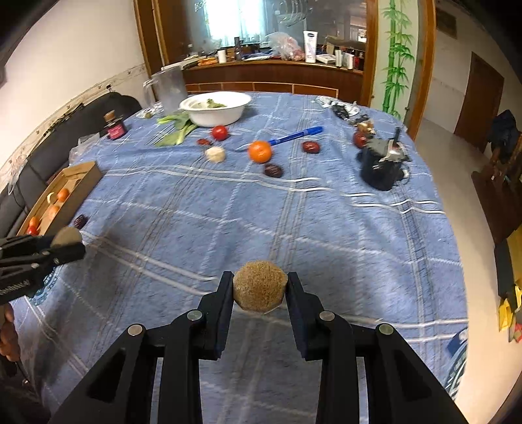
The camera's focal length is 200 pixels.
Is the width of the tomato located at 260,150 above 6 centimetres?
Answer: no
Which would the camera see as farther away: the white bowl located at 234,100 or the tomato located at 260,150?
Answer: white bowl
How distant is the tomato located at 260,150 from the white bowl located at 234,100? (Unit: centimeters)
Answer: 23
